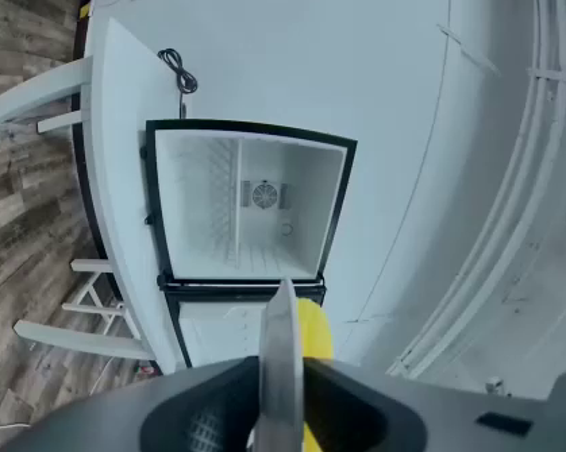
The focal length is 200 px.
Query: What's the z-distance of the surface at (461, 254) from the camera? Tell me briefly.
Result: The range from the camera to the surface at (461, 254) is 1.661m.
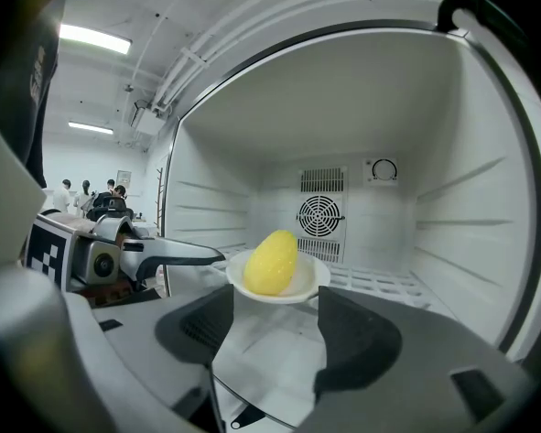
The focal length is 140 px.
Query: What's the z-distance of the round fan grille at pixel (319, 213) from the camera? Tell me briefly.
Result: The range from the camera to the round fan grille at pixel (319, 213) is 0.260m.
